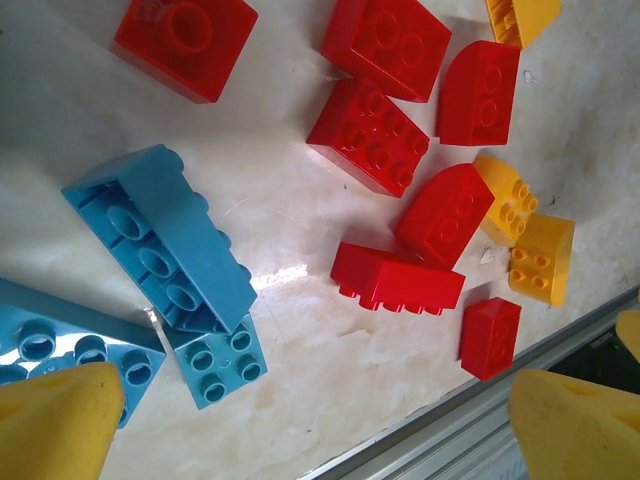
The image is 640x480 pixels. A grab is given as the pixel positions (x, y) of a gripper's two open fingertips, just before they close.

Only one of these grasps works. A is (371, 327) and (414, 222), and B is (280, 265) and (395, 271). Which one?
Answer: A

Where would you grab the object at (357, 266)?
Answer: [[374, 317], [401, 232]]

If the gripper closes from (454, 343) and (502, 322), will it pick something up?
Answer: Yes

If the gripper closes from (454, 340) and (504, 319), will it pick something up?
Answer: Yes

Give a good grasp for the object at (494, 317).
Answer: [[471, 377], [484, 284]]

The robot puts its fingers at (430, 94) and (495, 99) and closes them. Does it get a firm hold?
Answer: Yes

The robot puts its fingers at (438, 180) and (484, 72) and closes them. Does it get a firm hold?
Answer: No

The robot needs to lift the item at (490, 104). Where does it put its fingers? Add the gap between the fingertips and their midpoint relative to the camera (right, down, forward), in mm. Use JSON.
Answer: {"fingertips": [[423, 81], [488, 150]], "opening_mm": 67, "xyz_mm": [78, -66, 209]}

